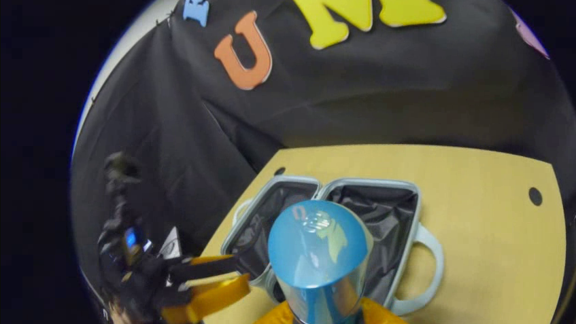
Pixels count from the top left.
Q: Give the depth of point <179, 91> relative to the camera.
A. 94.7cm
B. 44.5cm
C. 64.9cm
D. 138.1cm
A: C
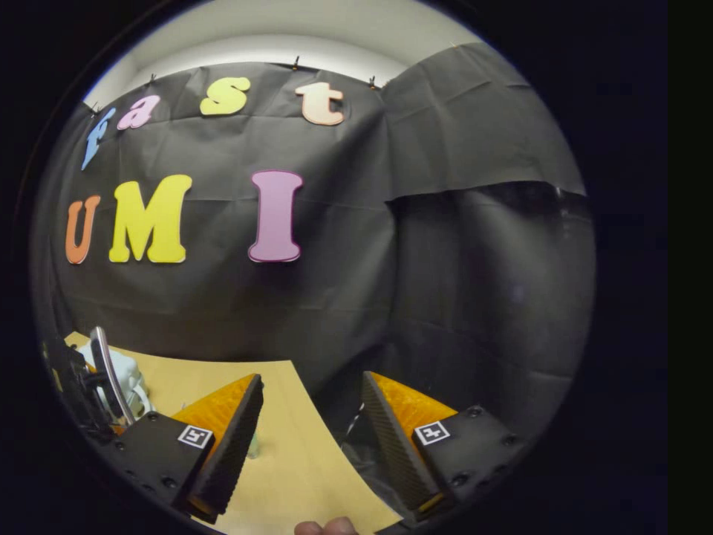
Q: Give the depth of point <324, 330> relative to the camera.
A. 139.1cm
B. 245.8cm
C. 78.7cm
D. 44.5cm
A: C
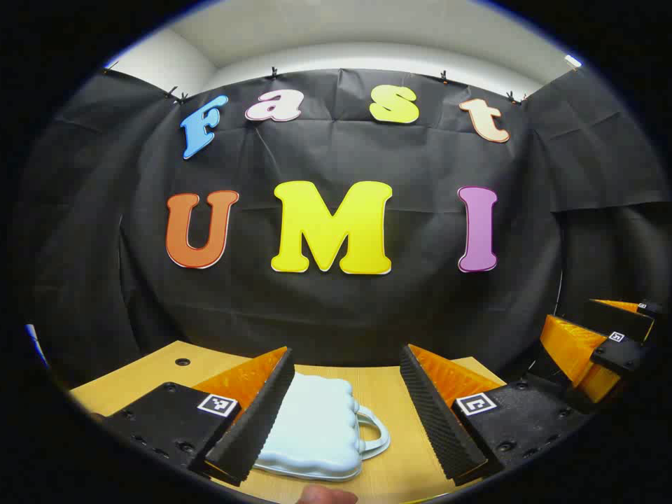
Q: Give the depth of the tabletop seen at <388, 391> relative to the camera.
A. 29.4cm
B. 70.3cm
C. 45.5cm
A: C
